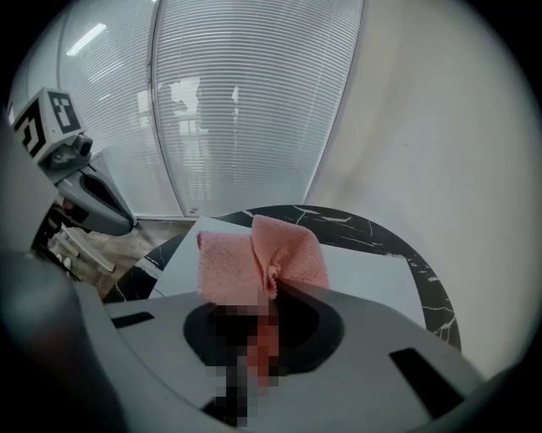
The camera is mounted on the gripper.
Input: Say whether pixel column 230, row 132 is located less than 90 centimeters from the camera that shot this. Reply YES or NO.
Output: YES
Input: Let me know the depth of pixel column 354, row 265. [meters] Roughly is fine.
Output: 0.13 meters
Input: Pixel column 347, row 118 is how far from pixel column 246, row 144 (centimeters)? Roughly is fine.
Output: 66 centimeters
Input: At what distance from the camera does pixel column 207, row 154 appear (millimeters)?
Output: 732 millimeters
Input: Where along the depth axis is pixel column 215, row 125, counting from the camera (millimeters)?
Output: 619 millimeters
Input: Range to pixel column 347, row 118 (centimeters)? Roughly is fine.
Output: 61 centimeters
